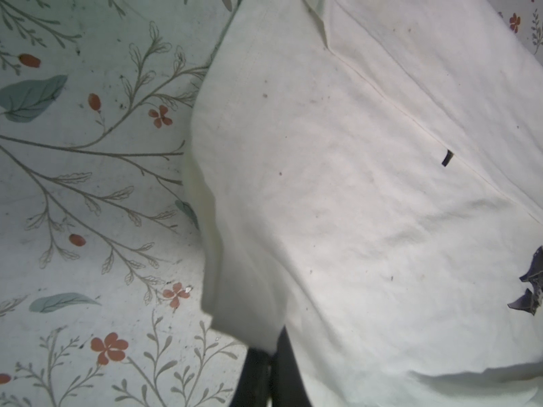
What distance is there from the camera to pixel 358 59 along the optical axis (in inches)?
6.75

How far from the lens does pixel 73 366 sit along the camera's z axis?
13.1 centimetres

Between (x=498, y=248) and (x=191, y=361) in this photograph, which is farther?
(x=498, y=248)

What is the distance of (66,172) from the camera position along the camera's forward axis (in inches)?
4.80

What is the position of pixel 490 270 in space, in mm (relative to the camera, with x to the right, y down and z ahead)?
(232, 66, 246)

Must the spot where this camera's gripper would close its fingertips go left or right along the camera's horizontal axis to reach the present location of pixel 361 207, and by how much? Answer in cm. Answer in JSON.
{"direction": "right", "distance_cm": 7.4}

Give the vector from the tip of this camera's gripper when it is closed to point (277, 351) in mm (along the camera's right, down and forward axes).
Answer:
(4, -5, -18)

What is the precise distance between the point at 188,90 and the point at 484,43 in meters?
0.265

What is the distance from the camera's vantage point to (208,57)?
0.140m

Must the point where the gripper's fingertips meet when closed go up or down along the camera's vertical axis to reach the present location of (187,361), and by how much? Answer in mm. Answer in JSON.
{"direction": "down", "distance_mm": 48}

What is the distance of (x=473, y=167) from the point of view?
221 millimetres

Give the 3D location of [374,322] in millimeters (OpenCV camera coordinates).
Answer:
(89, 96, 200)

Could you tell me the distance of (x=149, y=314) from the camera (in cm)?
14.2

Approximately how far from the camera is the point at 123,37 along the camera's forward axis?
12.5 cm

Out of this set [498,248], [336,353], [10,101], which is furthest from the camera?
[498,248]

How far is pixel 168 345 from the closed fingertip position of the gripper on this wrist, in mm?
91

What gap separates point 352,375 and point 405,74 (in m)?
0.237

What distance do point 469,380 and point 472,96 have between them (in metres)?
0.272

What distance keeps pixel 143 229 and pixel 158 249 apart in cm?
1.5

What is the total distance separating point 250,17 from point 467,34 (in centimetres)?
19.8

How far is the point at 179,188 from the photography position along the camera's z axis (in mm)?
141

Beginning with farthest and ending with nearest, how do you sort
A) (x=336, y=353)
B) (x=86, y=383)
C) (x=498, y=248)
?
(x=498, y=248), (x=336, y=353), (x=86, y=383)

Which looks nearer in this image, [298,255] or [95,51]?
[95,51]

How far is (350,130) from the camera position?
17.5cm

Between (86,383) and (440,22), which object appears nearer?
(86,383)

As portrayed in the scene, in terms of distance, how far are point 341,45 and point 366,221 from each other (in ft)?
0.410

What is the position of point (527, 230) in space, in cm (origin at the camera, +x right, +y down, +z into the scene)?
(28.9, 2.8, 26.2)
